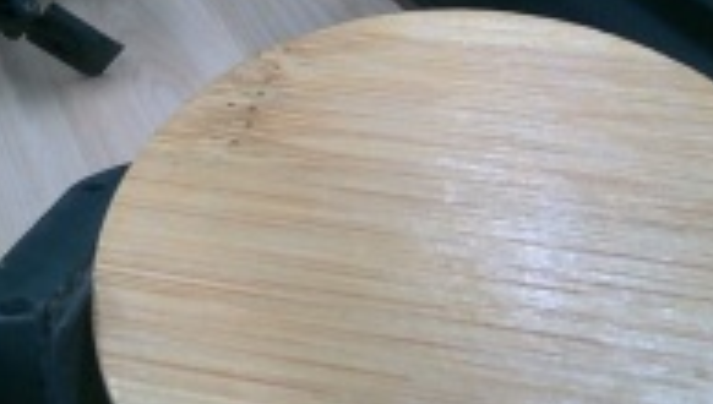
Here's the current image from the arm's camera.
Q1. Not the pixel distance, the real one: how far is the surface at (45, 178) from the surface at (663, 23)? Don't use digits.
A1. thirty centimetres

Q2. Not the pixel distance, the real one: how far is the surface at (692, 9) from the surface at (681, 53)? Don't use digits.
A2. four centimetres

Q3. Not the pixel distance, the real one: how far is the surface at (622, 5) from the surface at (5, 137)? Don't use digits.
A3. thirty-one centimetres

Q4. How far does the surface at (45, 178) lie from the point of view of this shot? Don't use digits.
A4. thirty-five centimetres

Q5. Work out how far the surface at (663, 23) is from the camera's viewpoint. Don't use digits.
A5. thirty-nine centimetres

Q6. What is the depth value of the surface at (681, 53)? Don't use digits.
A6. thirty-seven centimetres

